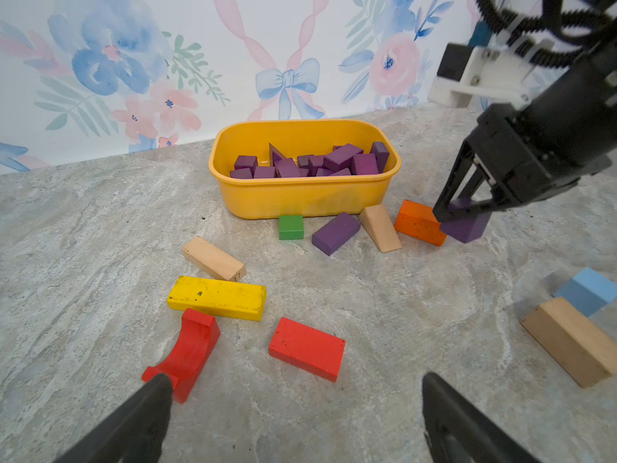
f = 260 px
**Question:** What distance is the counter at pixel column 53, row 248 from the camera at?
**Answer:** approximately 296mm

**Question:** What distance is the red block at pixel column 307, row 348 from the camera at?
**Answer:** approximately 215mm

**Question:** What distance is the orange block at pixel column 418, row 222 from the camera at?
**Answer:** approximately 319mm

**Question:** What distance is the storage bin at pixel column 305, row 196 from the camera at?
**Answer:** approximately 317mm

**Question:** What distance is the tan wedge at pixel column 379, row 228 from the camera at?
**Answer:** approximately 321mm

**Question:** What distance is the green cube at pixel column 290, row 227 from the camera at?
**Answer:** approximately 318mm

